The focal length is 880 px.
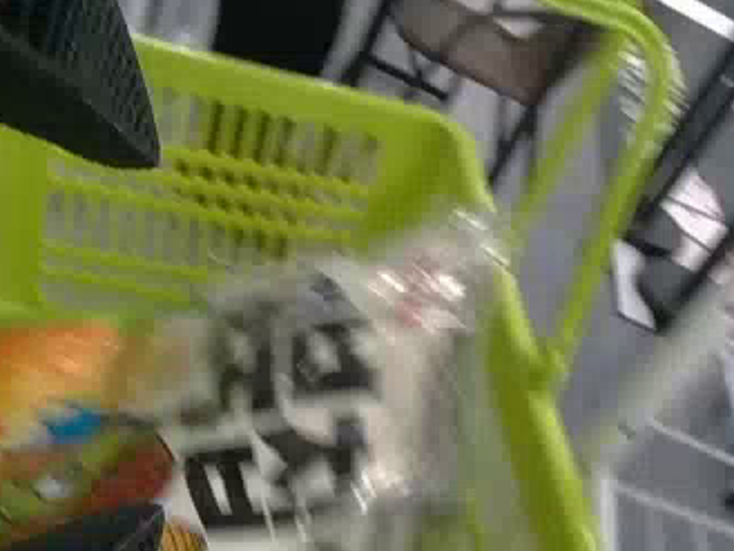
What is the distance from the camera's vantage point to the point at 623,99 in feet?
11.141

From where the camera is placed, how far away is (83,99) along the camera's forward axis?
0.146 metres

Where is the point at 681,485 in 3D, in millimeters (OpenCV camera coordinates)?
(709, 475, 1895)

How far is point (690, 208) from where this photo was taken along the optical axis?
2.852 meters

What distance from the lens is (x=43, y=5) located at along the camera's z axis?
0.451ft

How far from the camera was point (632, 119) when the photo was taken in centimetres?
326.3

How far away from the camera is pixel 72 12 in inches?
5.55

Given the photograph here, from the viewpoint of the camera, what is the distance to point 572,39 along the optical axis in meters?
1.528

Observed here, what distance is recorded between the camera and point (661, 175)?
2.515 metres

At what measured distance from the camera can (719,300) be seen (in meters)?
0.324
